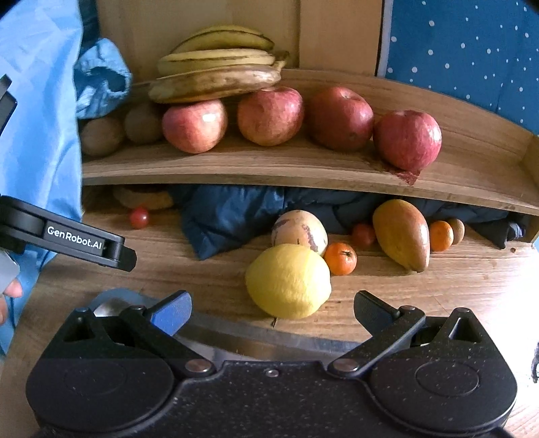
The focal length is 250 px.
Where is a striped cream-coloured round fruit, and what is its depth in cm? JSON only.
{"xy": [300, 232], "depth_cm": 20.9}
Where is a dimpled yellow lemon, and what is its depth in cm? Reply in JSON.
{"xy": [288, 281], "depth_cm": 16.7}
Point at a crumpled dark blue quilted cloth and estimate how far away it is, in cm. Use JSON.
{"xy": [229, 219], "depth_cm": 23.8}
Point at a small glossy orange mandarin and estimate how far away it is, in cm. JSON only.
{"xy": [341, 258], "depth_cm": 21.0}
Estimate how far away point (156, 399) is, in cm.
4.0
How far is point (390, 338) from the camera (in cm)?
6.7
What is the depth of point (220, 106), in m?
0.219
